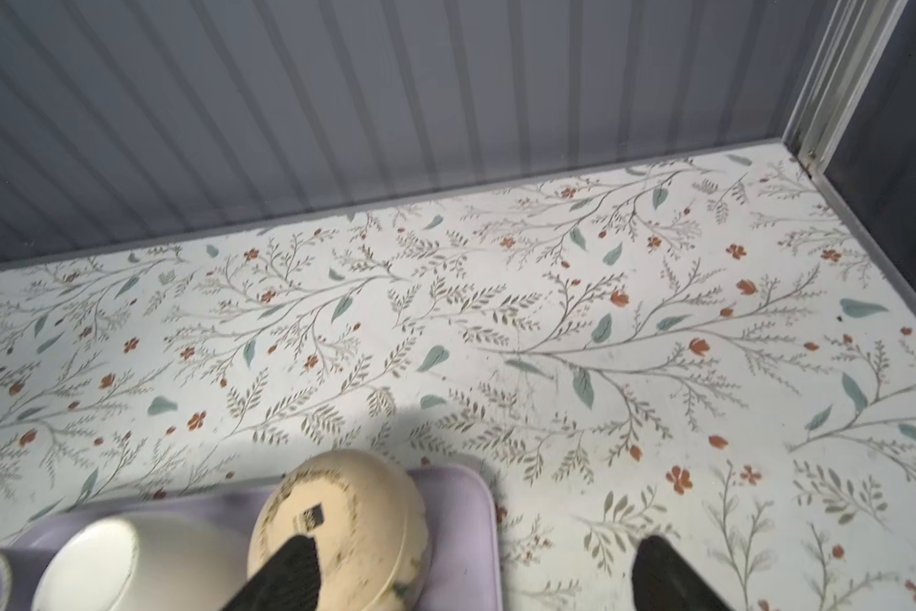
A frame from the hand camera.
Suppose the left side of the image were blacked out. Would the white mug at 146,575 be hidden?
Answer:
Yes
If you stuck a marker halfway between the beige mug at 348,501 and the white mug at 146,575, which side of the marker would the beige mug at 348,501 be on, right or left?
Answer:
Right
